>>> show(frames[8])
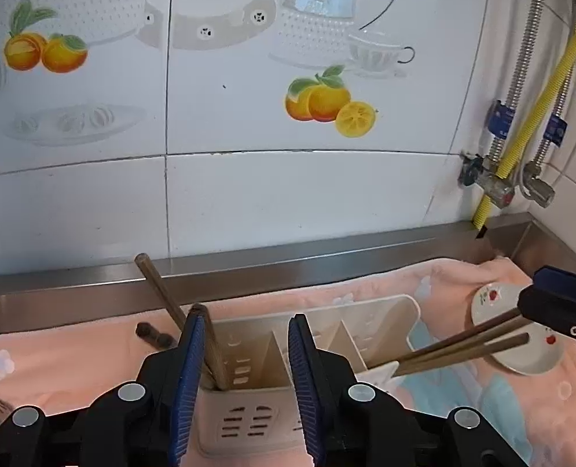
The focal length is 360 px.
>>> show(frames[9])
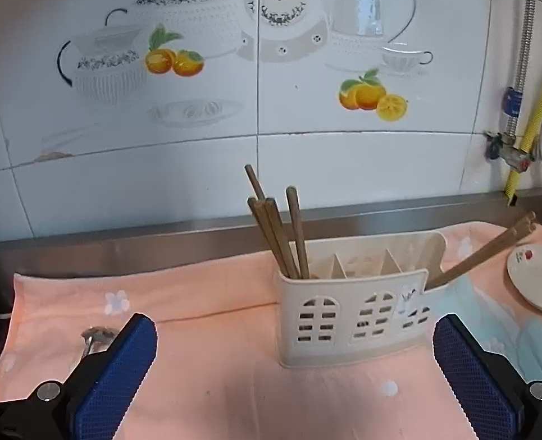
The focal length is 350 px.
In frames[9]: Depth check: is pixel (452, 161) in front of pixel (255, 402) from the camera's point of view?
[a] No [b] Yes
a
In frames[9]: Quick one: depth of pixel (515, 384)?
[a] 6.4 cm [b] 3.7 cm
a
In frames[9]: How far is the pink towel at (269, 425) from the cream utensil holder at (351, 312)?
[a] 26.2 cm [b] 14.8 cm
b
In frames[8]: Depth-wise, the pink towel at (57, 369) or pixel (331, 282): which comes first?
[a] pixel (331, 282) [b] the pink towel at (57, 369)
b
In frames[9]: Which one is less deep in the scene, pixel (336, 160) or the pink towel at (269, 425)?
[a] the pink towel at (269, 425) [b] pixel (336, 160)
a
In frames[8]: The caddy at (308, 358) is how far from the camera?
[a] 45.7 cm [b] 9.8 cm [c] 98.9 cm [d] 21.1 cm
b
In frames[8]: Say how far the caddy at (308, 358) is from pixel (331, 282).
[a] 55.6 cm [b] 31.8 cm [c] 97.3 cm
b
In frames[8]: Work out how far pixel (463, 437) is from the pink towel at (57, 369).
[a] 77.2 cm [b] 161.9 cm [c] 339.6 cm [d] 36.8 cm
d
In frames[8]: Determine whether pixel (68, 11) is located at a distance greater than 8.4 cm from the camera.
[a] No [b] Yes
b
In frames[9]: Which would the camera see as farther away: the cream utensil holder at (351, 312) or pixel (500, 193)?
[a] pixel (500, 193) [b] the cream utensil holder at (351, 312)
a
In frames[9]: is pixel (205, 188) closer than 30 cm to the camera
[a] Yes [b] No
b
